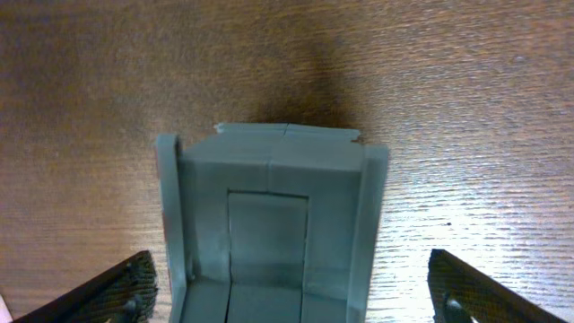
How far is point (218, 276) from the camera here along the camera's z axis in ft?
0.233

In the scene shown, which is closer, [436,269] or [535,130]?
[436,269]

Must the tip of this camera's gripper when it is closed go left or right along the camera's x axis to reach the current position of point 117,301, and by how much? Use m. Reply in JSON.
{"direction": "left", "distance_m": 0.039}

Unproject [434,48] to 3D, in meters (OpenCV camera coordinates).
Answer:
(0.056, -0.041, 0.107)

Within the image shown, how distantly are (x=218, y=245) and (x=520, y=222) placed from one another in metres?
0.129

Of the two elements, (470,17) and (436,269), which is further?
(470,17)

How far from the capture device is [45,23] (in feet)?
0.395

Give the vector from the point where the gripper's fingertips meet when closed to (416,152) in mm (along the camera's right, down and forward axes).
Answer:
(54, -38, 24)

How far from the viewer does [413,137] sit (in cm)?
11.8

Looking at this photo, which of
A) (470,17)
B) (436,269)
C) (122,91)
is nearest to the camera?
(436,269)

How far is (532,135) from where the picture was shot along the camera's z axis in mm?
112

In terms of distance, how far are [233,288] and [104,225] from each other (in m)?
0.110

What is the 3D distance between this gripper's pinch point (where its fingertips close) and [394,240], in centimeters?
6.2

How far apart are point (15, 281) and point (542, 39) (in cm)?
27.7

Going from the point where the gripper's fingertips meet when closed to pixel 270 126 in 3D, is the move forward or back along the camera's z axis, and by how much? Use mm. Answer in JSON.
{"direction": "forward", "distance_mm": 22}

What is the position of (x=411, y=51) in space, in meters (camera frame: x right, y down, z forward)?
(0.048, -0.041, 0.108)

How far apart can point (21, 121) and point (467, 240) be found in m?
0.212

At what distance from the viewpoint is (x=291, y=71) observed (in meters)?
0.115

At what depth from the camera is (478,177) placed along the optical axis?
119 mm

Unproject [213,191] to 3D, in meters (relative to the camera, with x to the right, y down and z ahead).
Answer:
(-0.015, 0.007, 0.063)

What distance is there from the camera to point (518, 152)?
0.115m

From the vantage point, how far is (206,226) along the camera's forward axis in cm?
6.6

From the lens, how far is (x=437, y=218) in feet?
0.415

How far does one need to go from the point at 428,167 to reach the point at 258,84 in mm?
78

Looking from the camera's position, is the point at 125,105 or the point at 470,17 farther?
the point at 125,105

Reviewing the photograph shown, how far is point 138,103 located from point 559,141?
17.2cm

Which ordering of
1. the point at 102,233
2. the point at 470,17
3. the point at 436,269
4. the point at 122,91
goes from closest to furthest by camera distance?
the point at 436,269
the point at 470,17
the point at 122,91
the point at 102,233
